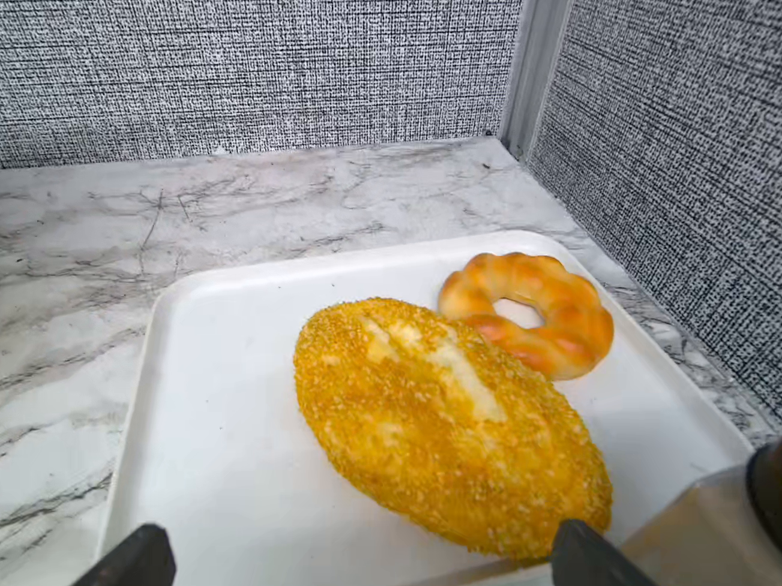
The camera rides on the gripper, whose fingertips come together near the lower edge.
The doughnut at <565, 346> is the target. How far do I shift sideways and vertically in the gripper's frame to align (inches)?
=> Right by 4.5 inches; down by 1.1 inches
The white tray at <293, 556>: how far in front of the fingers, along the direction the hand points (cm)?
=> 5.4 centimetres
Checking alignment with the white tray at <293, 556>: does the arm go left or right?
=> Left
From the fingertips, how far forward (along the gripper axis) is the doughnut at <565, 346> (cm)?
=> 13.7 centimetres
